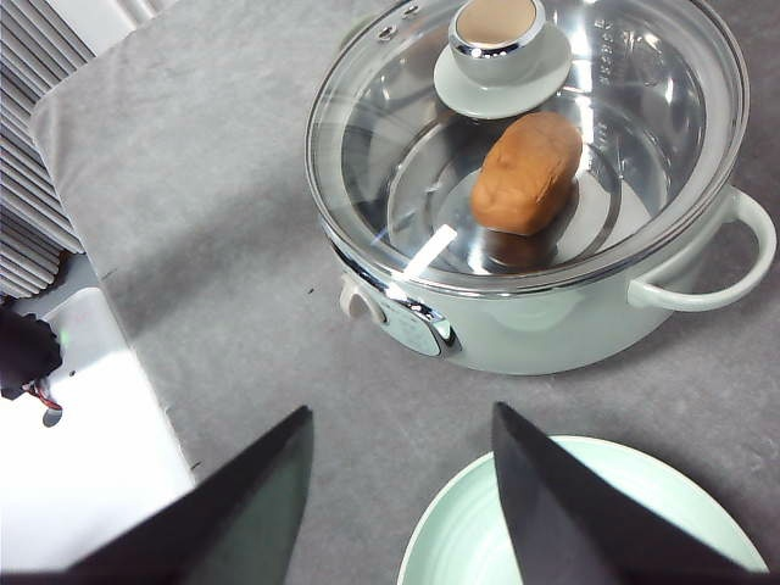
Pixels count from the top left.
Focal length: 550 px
Planning a pinch grasp on the orange-brown potato: how wide is it? (in cm) No need to be exact. Format: JSON

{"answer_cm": 6}

How much distance lies between the steamer seen at (538, 322) and the green plate seen at (687, 506), point to point? (in cm) No need to be exact. Format: JSON

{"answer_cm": 14}

I'm curious how long the orange-brown potato is. (in cm) No need to be exact. Format: JSON

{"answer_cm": 8}

the depth at the orange-brown potato? (in cm) No need to be exact. Format: JSON

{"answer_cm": 34}

